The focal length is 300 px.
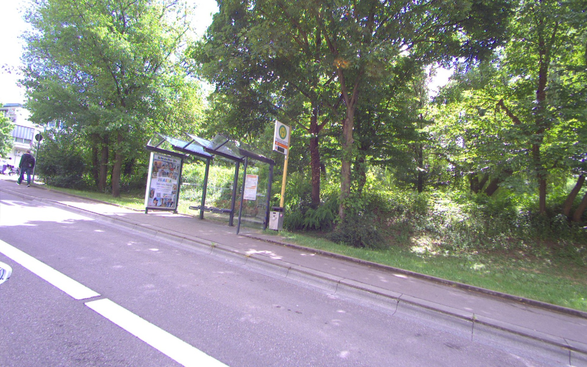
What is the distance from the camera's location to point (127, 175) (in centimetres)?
2185

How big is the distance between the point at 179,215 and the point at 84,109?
7237 mm

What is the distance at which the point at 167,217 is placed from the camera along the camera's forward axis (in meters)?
10.9

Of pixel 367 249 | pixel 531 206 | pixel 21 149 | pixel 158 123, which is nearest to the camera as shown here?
pixel 367 249

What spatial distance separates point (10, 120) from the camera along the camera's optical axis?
4792 centimetres

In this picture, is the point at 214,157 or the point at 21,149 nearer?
the point at 214,157

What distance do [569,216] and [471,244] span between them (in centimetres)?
409

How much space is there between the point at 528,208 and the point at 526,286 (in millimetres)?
7209

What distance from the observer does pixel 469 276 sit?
22.1 feet

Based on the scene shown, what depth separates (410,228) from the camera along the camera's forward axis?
38.7 feet

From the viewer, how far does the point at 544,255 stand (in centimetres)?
932

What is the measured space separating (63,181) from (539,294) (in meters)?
23.0

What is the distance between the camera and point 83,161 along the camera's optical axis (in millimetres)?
19432

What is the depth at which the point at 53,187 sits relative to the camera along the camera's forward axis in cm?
1761

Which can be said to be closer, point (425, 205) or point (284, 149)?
point (284, 149)

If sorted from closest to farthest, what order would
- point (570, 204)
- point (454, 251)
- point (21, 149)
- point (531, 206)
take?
point (454, 251), point (570, 204), point (531, 206), point (21, 149)

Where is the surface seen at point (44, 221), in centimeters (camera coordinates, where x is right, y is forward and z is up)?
(-639, 770, -72)

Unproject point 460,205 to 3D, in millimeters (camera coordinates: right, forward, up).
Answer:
(7447, 13541, -616)

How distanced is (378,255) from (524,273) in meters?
4.01

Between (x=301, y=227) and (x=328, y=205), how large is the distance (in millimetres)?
1461

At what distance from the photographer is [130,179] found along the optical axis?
77.9ft

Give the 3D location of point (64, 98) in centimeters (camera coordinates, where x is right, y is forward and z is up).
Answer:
(-978, 1283, 381)

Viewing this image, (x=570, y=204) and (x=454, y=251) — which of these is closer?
(x=454, y=251)
